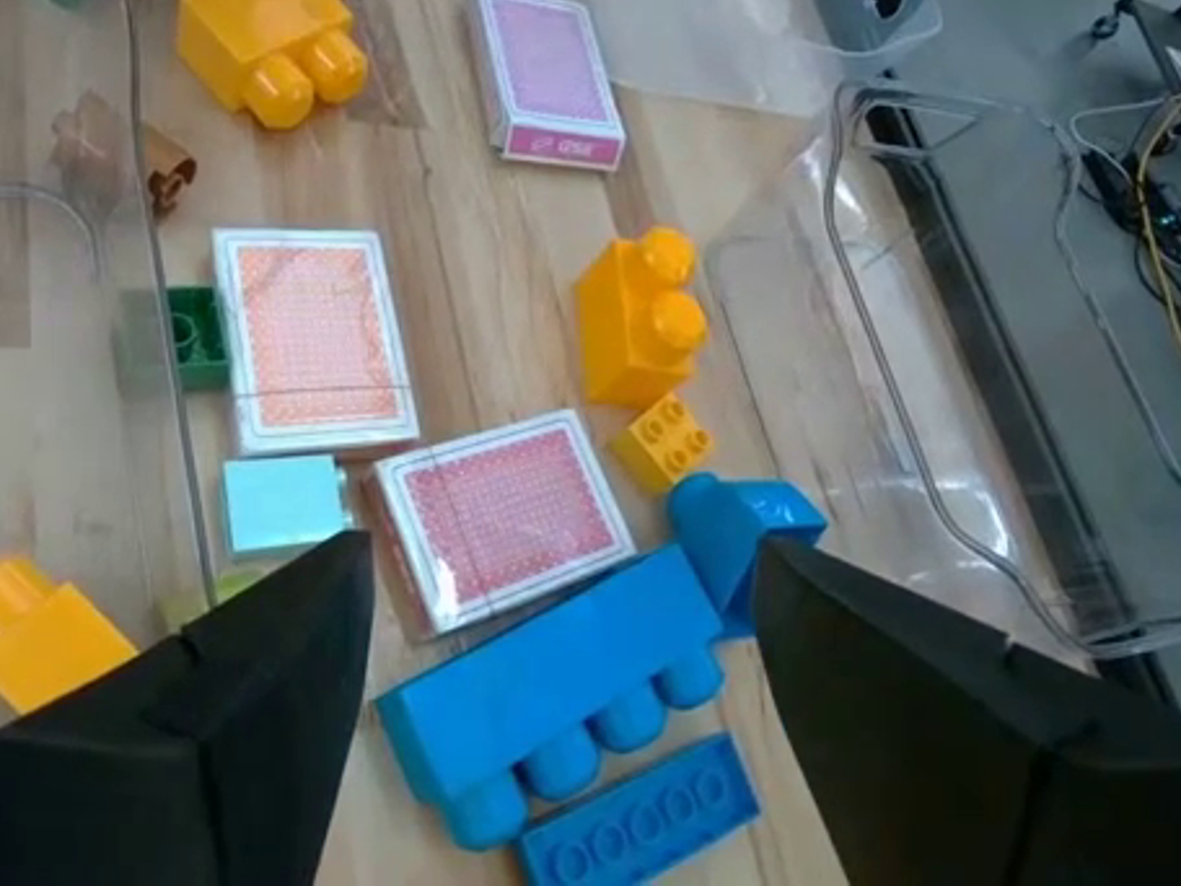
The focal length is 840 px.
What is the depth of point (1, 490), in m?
0.272
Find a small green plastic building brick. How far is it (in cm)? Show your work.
Position in the image: (195, 314)
Edges: (190, 288), (206, 387)
Size in the image = sqrt((206 - 190)^2 + (387 - 288)^2) = 100 px
Physical size ≈ 3.7 cm
Distance = focal length * physical size / size in the image = 840 * 3.7 / 100 = 31.1 cm
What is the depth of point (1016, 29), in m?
2.729
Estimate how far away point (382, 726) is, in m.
0.290
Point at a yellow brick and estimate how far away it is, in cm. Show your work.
Position in the image: (661, 446)
Edges: (630, 475), (693, 421)
Size in the image = sqrt((693 - 630)^2 + (475 - 421)^2) = 83 px
Physical size ≈ 3.7 cm
Distance = focal length * physical size / size in the image = 840 * 3.7 / 83 = 37.4 cm
